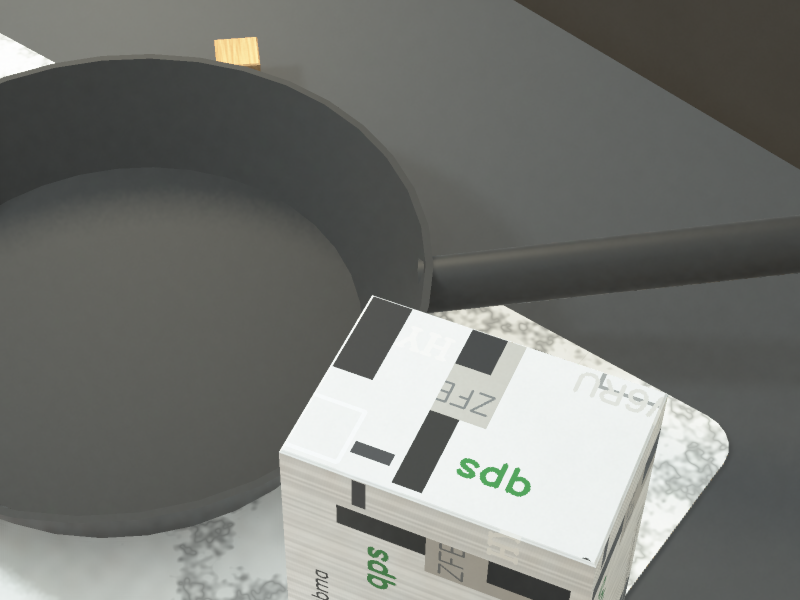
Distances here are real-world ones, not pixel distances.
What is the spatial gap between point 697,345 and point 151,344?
218 mm

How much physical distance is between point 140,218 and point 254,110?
0.067 m

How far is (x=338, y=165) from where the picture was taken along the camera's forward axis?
70.8 centimetres

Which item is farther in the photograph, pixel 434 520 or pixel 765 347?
pixel 765 347

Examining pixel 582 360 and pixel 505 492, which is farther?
pixel 582 360

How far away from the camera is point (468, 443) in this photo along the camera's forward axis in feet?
1.488

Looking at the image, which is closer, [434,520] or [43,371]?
[434,520]

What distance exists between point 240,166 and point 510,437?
12.23 inches

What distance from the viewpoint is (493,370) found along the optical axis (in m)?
0.470

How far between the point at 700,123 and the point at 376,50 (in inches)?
6.10

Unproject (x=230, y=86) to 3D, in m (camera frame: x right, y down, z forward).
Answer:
(-0.072, -0.091, 0.726)

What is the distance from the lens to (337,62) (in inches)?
31.39

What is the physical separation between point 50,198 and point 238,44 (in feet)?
0.377

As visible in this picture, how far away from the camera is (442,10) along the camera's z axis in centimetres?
82.4

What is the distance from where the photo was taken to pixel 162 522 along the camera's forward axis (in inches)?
23.32

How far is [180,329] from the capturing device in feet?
2.233

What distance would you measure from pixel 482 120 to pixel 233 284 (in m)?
0.150

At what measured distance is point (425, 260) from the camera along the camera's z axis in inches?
25.65

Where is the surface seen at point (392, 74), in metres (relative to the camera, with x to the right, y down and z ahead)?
(-0.003, -0.105, 0.792)

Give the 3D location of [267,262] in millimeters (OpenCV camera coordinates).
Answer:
(-55, -16, 705)

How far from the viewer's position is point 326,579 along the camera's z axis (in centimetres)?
48.9
